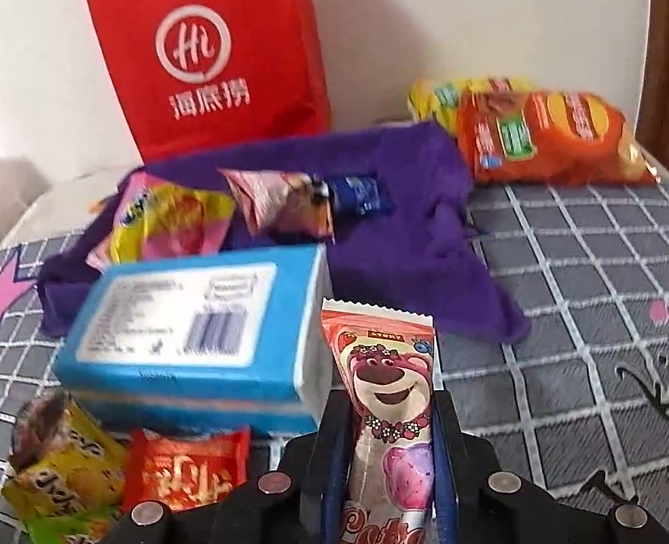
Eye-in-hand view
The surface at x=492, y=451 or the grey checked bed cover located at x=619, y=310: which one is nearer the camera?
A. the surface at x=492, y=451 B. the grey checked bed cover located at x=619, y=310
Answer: A
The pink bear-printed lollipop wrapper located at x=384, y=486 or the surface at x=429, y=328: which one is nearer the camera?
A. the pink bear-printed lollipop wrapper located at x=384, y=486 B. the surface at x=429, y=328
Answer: A
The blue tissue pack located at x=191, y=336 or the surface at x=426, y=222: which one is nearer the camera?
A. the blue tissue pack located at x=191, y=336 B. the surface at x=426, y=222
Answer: A
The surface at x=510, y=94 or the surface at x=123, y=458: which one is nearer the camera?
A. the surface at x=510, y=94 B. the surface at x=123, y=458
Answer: B
